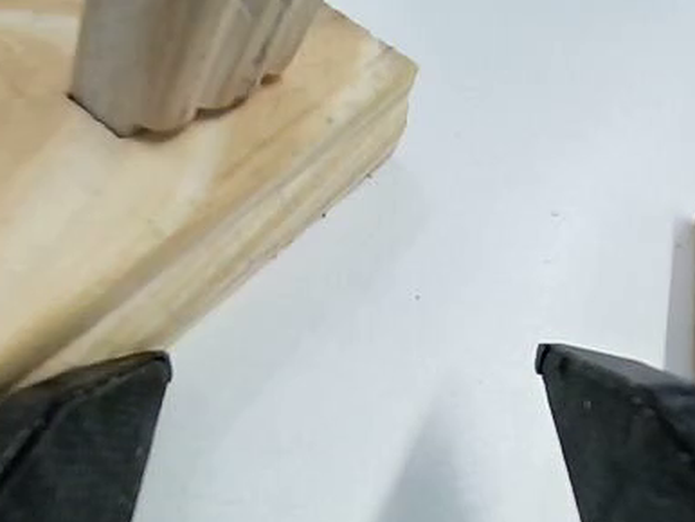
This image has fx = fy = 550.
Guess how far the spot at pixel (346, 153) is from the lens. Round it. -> 14 centimeters
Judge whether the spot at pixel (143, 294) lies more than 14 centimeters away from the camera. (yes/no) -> No
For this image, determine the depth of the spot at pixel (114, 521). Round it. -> 8 centimeters
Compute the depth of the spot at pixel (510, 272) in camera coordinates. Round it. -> 16 centimeters
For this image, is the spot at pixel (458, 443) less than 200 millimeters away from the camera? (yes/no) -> Yes
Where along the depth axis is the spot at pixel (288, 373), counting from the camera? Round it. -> 12 centimeters
